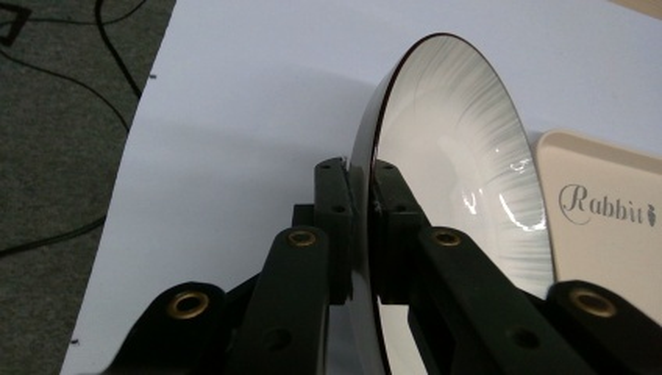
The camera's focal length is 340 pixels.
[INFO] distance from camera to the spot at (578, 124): 28.1cm
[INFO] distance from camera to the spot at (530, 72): 28.4cm
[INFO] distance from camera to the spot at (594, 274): 22.6cm
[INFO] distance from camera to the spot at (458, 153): 18.8cm
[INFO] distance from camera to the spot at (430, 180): 17.8cm
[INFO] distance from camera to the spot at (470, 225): 19.1cm
